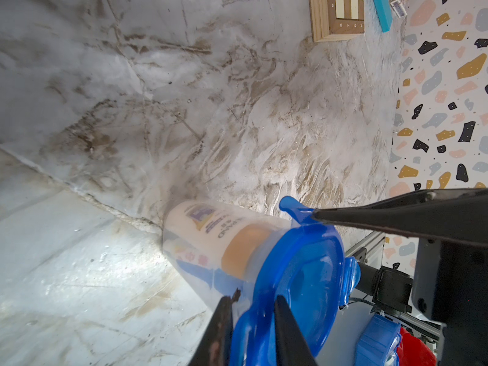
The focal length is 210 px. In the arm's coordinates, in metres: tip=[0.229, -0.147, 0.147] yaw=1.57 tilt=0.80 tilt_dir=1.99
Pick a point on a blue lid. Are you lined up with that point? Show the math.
Blue lid: at (308, 275)
Spot straight below the gripper: (256, 306)
Error right in the image ~ 0.042 m
Error up in the image ~ -0.002 m
Image right, in the arm's axes = (cos(yaw), sin(yaw)) = (cos(1.57), sin(1.57)) = (0.001, 1.000)
Image up, in the arm's axes = (-sin(yaw), cos(yaw)) = (-1.000, 0.001)
Move = error right * image right + error up * image up = 0.042 * (0.001, 1.000) + (-0.002) * (-1.000, 0.001) = (0.002, 0.042) m
New position = tip + move = (0.229, -0.147) + (0.002, 0.042) = (0.231, -0.105) m
Distance to move = sqrt(0.002**2 + 0.042**2) = 0.042 m
Lined up (within 0.02 m)? 0.042 >= 0.02, so no
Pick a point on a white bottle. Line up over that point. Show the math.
White bottle: at (207, 234)
Spot straight below the gripper: (256, 306)
Error right in the image ~ 0.012 m, ignoring height (the point only appears left of the landing spot because of the viewpoint)
Error up in the image ~ 0.012 m
Image right, in the arm's axes = (cos(yaw), sin(yaw)) = (cos(1.57), sin(1.57)) = (0.001, 1.000)
Image up, in the arm's axes = (-sin(yaw), cos(yaw)) = (-1.000, 0.001)
Move = error right * image right + error up * image up = 0.012 * (0.001, 1.000) + 0.012 * (-1.000, 0.001) = (-0.012, 0.012) m
New position = tip + move = (0.229, -0.147) + (-0.012, 0.012) = (0.217, -0.135) m
Distance to move = sqrt((-0.012)**2 + 0.012**2) = 0.017 m
Lined up before moving (within 0.02 m)? 0.017 < 0.02, so yes
